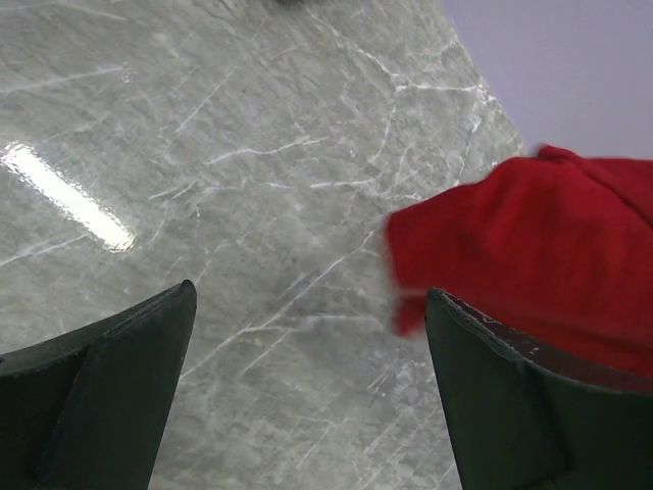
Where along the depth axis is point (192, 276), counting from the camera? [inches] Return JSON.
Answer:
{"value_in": 12.6}
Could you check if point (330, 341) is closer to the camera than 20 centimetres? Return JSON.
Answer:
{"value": false}
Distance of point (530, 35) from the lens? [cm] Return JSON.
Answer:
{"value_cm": 50.2}
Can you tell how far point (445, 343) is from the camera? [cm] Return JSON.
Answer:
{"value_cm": 12.5}
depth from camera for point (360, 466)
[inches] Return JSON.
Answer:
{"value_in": 15.6}
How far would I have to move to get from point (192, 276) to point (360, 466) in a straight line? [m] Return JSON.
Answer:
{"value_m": 0.254}
